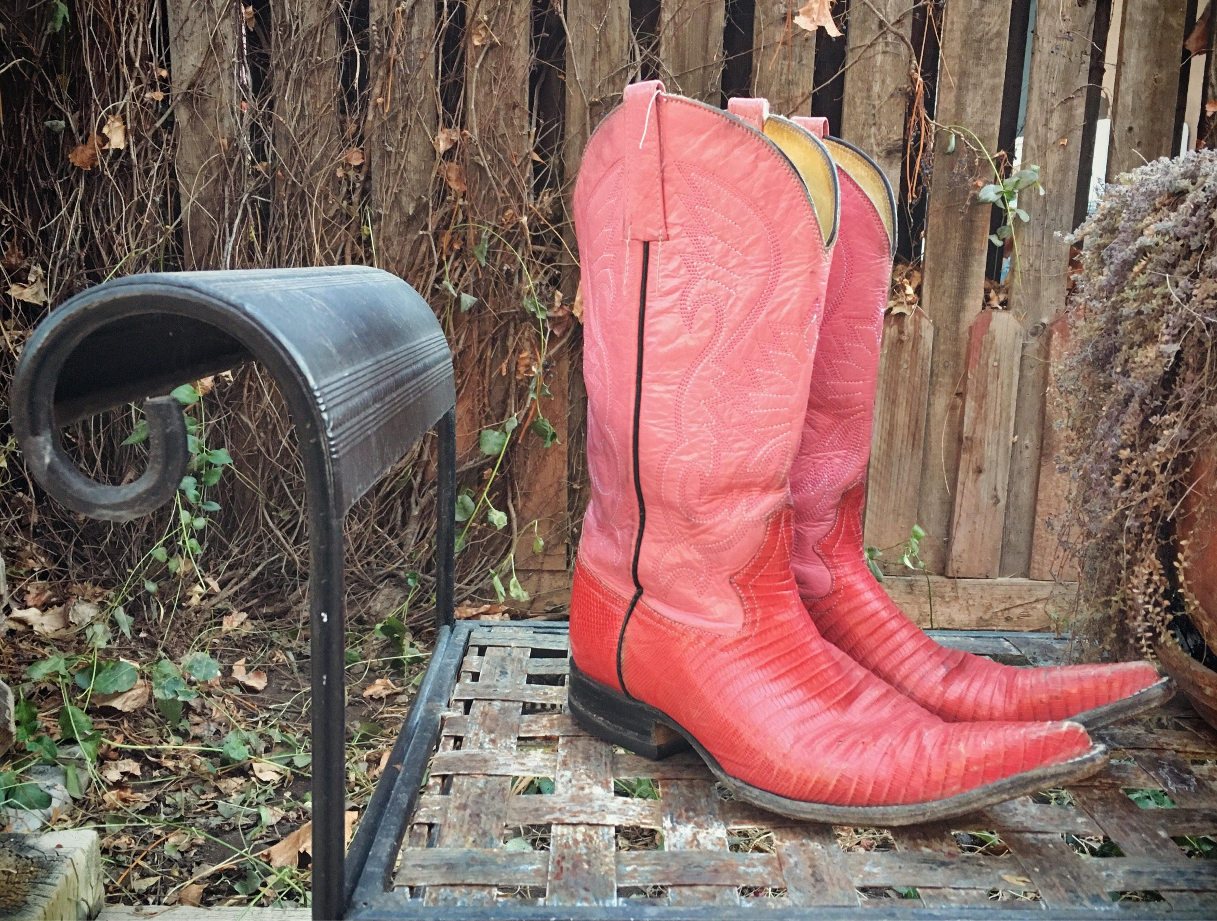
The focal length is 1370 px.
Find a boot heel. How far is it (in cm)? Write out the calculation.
Pixel: (621, 718)
Opposite edges: (567, 686), (682, 751)
Apparent span = sqrt((682 - 567)^2 + (751 - 686)^2) = 132 px
Real span ≈ 7.2 cm
Distance = focal length * real span / apparent span = 1370 * 7.2 / 132 = 74.7 cm
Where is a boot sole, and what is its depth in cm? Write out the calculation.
Pixel: (674, 739)
Opposite edges: (572, 714), (1093, 773)
Apparent span = sqrt((1093 - 572)^2 + (773 - 714)^2) = 524 px
Real span ≈ 28.1 cm
Distance = focal length * real span / apparent span = 1370 * 28.1 / 524 = 73.5 cm
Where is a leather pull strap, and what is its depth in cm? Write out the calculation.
Pixel: (645, 162)
Opposite edges: (644, 83), (645, 239)
Apparent span = sqrt((645 - 644)^2 + (239 - 83)^2) = 156 px
Real span ≈ 7.7 cm
Distance = focal length * real span / apparent span = 1370 * 7.7 / 156 = 67.6 cm
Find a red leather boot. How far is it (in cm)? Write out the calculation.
Pixel: (727, 490)
Opposite edges: (629, 89), (824, 819)
Apparent span = sqrt((824 - 629)^2 + (819 - 89)^2) = 756 px
Real span ≈ 38.6 cm
Distance = focal length * real span / apparent span = 1370 * 38.6 / 756 = 69.9 cm
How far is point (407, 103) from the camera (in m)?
1.149
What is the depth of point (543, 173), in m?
1.173
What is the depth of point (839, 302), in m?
0.793
